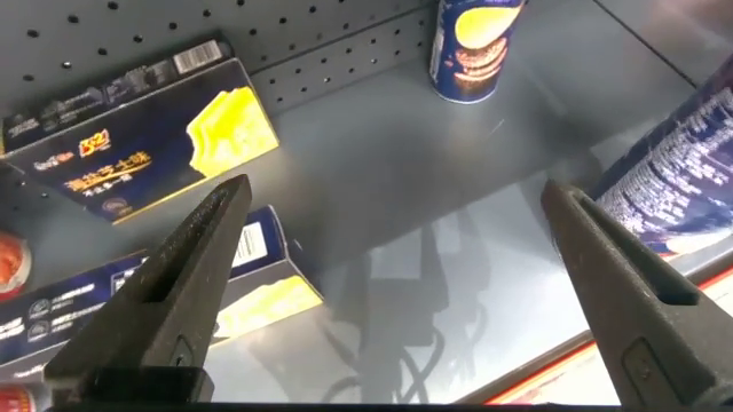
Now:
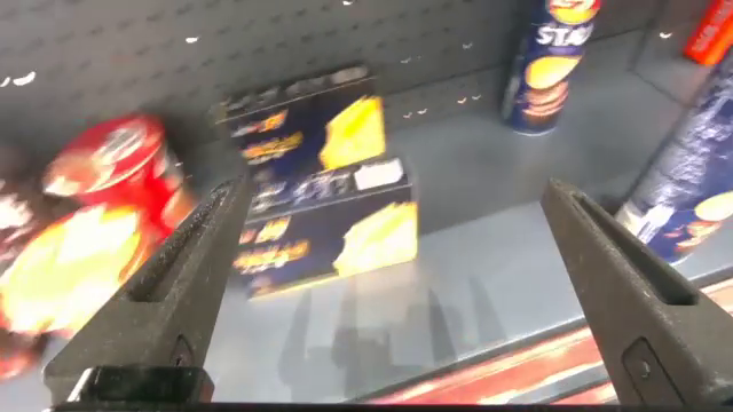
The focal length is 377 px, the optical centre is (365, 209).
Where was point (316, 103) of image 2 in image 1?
[157, 107]
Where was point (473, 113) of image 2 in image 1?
[393, 71]
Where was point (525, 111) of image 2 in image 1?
[458, 75]
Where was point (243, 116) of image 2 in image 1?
[44, 141]
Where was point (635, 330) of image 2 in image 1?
on the gripper
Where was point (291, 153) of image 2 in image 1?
[145, 172]
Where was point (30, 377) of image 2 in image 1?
out of view
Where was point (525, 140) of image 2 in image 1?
[460, 110]
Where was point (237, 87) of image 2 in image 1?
[29, 90]
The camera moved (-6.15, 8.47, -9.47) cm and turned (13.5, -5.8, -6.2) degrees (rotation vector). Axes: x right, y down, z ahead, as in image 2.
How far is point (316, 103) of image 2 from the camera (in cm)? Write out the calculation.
Same point in image 1: (157, 107)
Lens distortion: small
Corrected for the turn = (157, 107) rotated by (-13.5, 5.8, 6.2) degrees = (218, 183)
Shift in x = 218 - 316 = -98 px
Pixels from centre = 218 - 365 = -147 px
Depth = (focal length * move right - pixels from centre * move ahead) / shift = (377 * (-6.15) - (-147) * (-9.47)) / (-98) = (-2318.55 - 1392.09) / (-98) = -3710.64 / (-98) = 37.9 cm
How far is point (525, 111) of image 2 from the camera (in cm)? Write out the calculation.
Same point in image 1: (458, 75)
Lens distortion: small
Corrected for the turn = (458, 75) rotated by (-13.5, 5.8, 6.2) degrees = (503, 179)
Shift in y = 179 - 111 = 68 px
Pixels from centre = 179 - 209 = -30 px
Depth = (focal length * move down - pixels from centre * move ahead) / shift = (377 * 8.47 - (-30) * (-9.47)) / 68 = (3193.19 - 284.1) / 68 = 2909.09 / 68 = 42.8 cm
